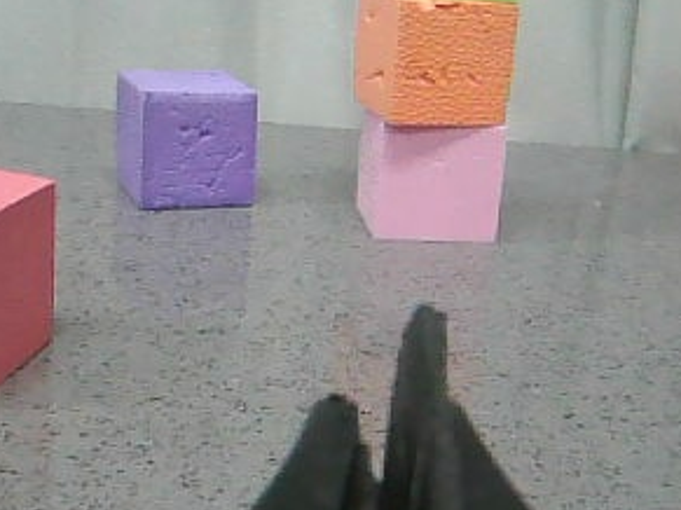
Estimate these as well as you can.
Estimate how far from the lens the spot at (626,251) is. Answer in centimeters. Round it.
~57 centimeters
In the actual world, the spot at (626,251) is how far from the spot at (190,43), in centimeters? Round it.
~35 centimeters
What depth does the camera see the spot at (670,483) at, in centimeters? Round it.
~35 centimeters
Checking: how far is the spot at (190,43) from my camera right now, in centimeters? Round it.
~78 centimeters
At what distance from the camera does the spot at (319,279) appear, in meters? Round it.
~0.50 meters
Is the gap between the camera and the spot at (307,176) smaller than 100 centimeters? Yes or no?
yes
